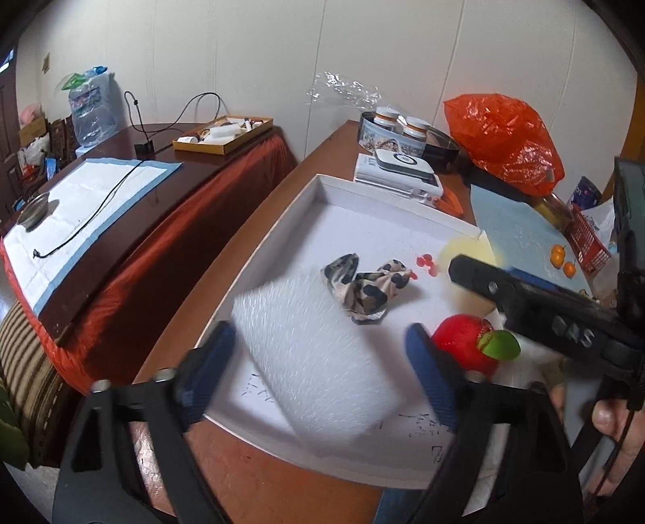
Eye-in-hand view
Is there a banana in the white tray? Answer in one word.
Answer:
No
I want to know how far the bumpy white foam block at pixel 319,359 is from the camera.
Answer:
11.9 centimeters
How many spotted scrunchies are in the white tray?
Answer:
One
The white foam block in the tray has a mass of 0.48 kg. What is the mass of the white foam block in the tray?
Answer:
0.48 kg
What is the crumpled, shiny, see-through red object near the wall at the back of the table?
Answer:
A plastic bag
